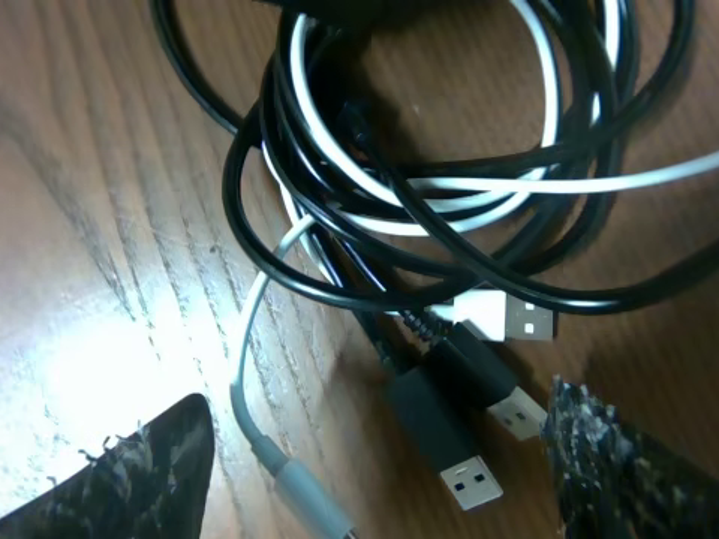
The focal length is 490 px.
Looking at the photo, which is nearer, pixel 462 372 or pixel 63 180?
pixel 462 372

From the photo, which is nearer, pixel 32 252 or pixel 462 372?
pixel 462 372

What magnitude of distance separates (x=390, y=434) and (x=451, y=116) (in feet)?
0.302

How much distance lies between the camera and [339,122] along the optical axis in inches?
4.94

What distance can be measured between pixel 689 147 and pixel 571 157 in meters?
0.038

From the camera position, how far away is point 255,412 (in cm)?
8.5

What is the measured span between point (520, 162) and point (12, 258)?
0.151m

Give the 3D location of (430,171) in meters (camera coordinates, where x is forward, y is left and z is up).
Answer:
(0.126, -0.019, 0.026)

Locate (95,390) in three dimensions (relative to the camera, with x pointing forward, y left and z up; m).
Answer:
(0.144, 0.078, -0.035)

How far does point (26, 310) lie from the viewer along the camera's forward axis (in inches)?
5.79

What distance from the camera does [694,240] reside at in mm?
130

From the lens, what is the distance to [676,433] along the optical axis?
128 millimetres

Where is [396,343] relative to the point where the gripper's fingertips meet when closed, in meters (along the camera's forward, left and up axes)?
(0.041, -0.009, 0.014)

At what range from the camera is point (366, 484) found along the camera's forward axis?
5.29 inches

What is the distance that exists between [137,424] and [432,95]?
0.128 meters

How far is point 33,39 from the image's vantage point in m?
0.152

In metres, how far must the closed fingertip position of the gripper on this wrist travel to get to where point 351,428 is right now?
0.042

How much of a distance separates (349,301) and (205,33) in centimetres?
9.5

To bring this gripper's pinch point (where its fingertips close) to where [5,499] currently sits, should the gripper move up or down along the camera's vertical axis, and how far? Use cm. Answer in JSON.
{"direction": "down", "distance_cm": 3.4}

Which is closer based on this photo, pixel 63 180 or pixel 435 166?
pixel 435 166

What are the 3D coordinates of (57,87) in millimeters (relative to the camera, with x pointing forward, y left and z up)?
(150, 93, 56)

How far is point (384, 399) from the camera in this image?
0.445 ft

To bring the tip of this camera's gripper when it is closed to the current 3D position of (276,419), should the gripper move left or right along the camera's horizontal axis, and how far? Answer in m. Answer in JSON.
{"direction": "left", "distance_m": 0.025}

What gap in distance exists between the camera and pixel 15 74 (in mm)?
152

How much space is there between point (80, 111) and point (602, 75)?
152 millimetres
